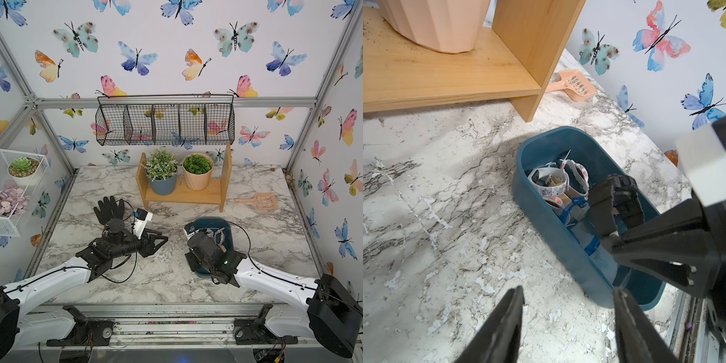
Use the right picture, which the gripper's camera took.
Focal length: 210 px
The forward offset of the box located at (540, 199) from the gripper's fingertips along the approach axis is 13.7cm.
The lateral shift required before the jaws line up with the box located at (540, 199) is 2.9cm left.
